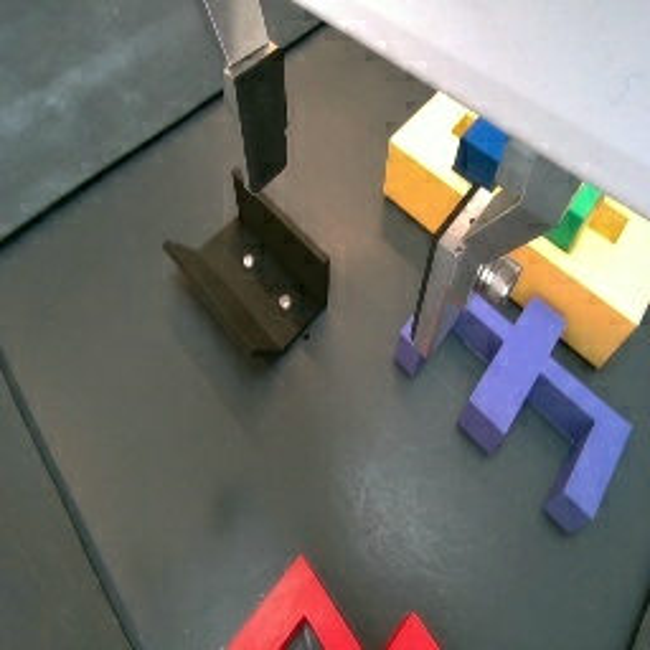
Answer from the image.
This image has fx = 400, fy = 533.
1. The spot at pixel (379,232) closer than the spot at pixel (397,366)?
no
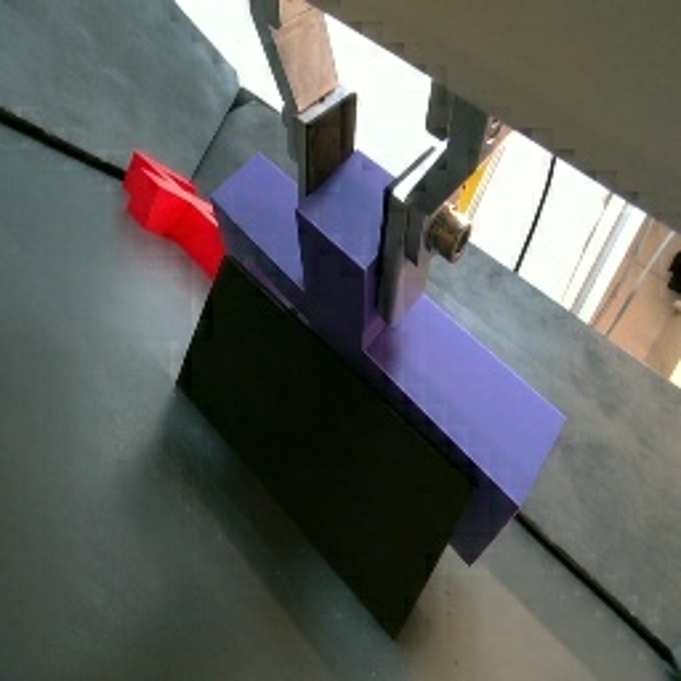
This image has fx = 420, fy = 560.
2. The spot at pixel (397,506) closer than the spot at pixel (102,626)?
no
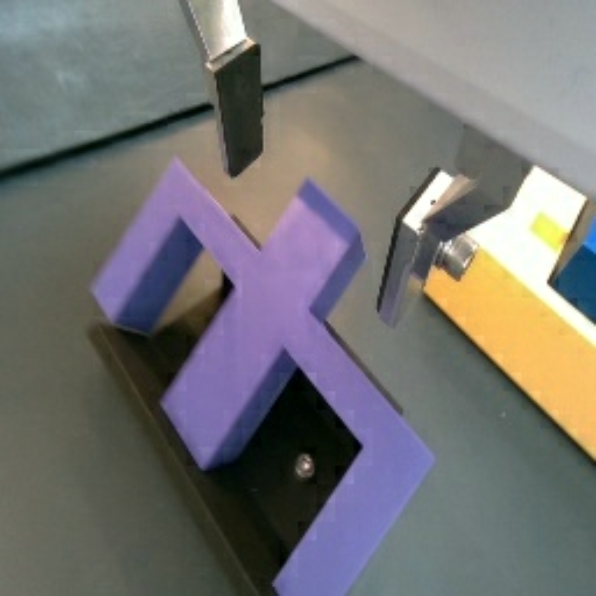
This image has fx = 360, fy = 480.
3. The spot at pixel (264,341) closer than the spot at pixel (22,399)?
yes
